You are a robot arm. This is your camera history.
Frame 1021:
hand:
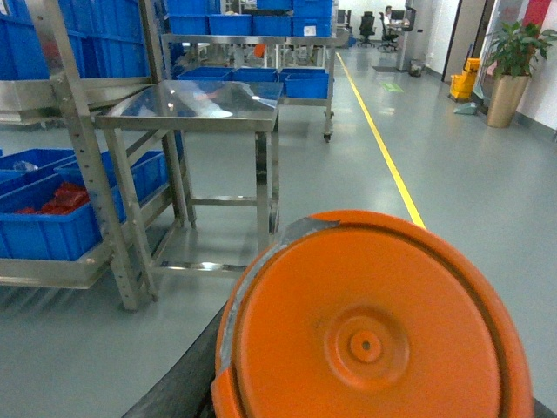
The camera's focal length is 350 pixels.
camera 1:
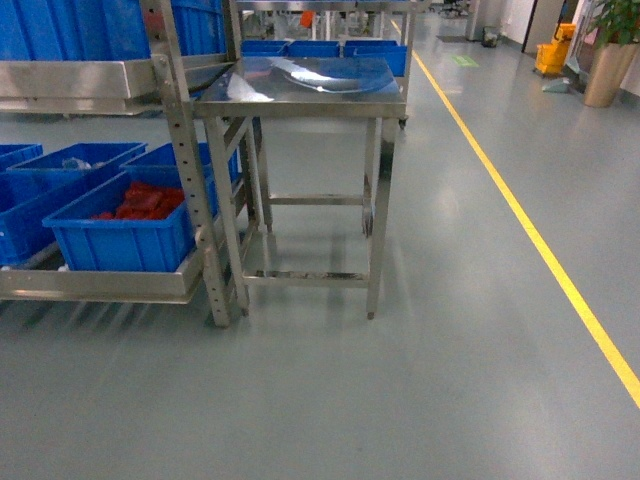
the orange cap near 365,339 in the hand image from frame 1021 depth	0.077 m
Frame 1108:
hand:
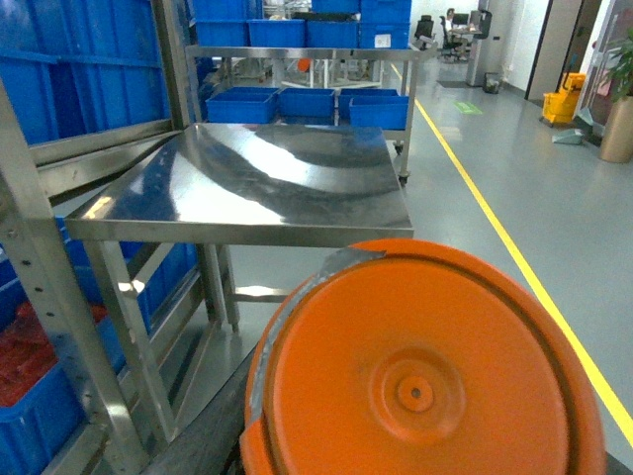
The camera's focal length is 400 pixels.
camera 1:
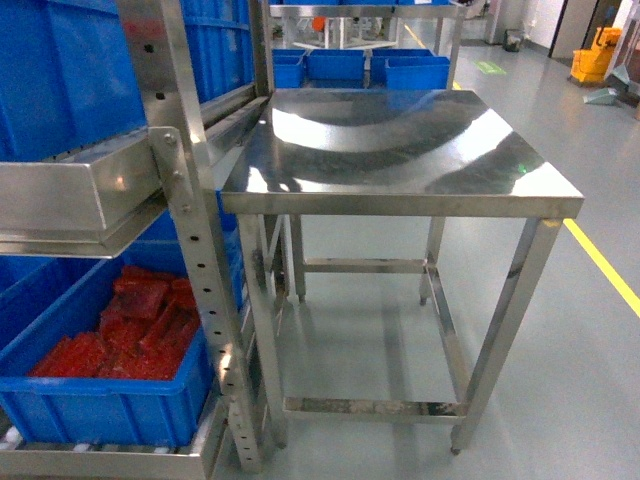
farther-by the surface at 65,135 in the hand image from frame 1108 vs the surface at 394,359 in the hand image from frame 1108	0.759 m
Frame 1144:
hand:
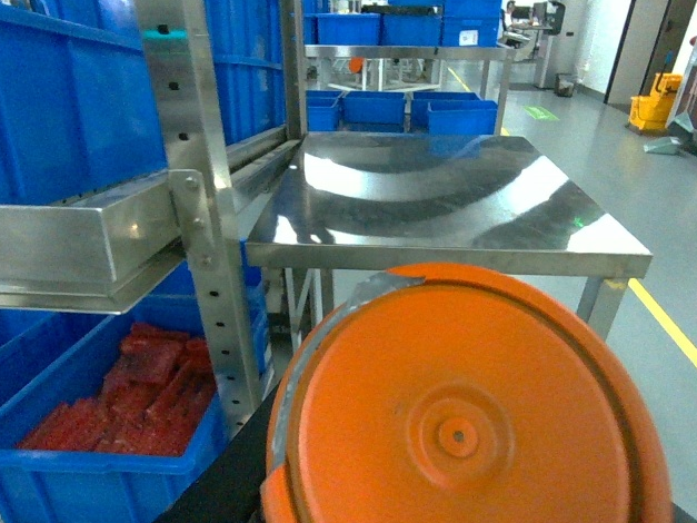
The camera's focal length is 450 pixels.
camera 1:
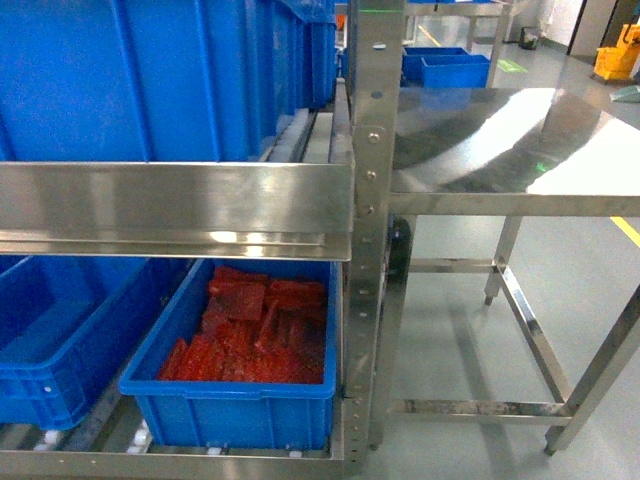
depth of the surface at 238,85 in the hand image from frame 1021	1.492 m
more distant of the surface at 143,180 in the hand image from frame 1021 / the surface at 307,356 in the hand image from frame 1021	the surface at 143,180 in the hand image from frame 1021
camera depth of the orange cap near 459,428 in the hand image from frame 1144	0.083 m
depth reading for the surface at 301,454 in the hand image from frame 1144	0.078 m
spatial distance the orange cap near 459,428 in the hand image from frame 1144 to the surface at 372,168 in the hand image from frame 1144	0.844 m
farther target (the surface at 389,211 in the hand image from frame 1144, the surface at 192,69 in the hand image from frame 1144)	the surface at 389,211 in the hand image from frame 1144
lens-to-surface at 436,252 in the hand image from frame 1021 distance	0.072 m
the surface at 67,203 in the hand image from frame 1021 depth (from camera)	1.352 m
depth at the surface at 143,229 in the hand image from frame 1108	0.616 m
